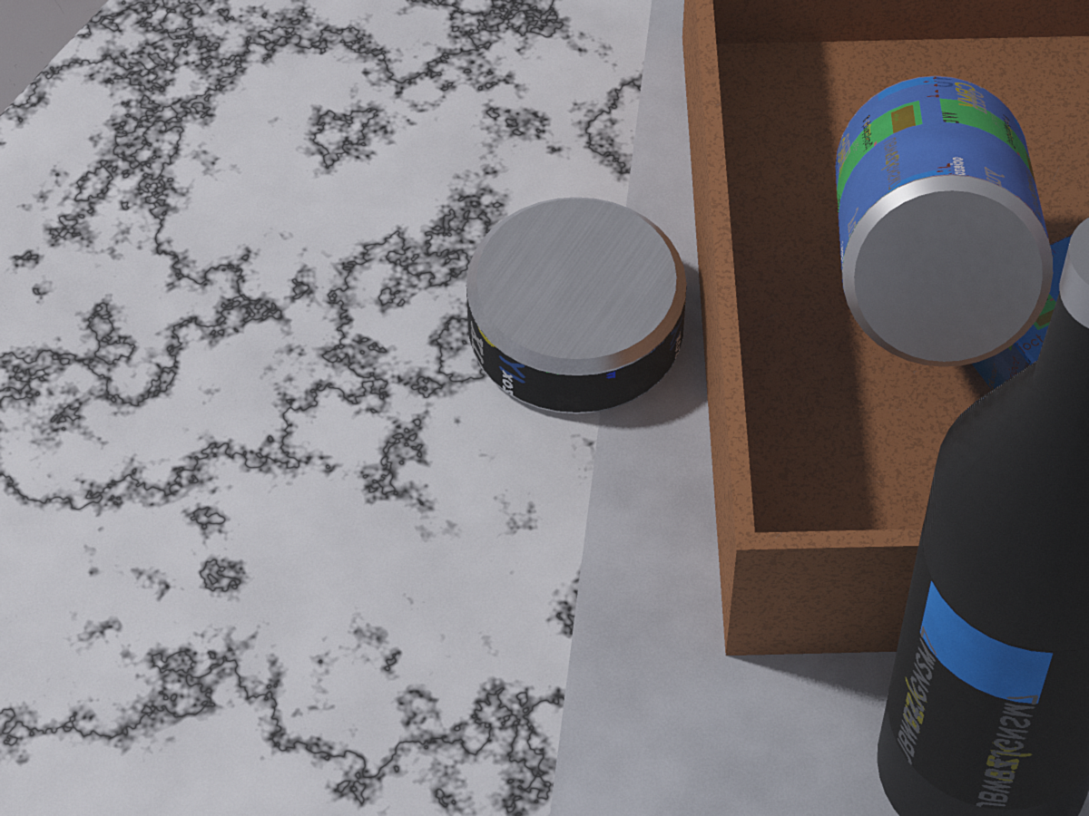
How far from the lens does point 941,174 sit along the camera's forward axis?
3.223 feet

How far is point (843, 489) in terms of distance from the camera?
1068 mm

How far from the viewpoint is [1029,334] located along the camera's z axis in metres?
1.060

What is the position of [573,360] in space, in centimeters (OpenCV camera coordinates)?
(1.1, -1.8, 106.3)

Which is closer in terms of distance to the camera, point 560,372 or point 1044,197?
point 560,372

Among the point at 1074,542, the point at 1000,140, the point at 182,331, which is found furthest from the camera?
the point at 182,331

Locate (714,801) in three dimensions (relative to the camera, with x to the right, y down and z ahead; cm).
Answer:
(6.0, 13.9, 99.9)

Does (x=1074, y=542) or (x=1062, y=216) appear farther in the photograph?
(x=1062, y=216)

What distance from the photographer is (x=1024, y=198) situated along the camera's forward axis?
989 millimetres

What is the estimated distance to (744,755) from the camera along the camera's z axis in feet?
3.310

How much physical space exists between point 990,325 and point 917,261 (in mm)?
36

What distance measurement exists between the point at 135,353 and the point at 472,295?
0.137 m

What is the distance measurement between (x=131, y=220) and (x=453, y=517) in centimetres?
19.5

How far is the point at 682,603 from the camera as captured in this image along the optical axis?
1044 millimetres

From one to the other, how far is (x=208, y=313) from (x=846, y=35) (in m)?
0.296

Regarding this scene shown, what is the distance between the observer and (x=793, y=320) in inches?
43.80

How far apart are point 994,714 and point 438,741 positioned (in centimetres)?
21.5

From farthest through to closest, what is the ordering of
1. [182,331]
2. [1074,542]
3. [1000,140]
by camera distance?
[182,331]
[1000,140]
[1074,542]

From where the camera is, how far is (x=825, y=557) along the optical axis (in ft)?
3.199

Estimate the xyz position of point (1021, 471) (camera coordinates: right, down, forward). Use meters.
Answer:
(0.138, 0.018, 0.817)

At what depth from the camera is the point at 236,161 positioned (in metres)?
1.162

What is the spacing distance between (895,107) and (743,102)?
0.433ft

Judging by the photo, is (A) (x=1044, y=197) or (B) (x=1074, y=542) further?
(A) (x=1044, y=197)
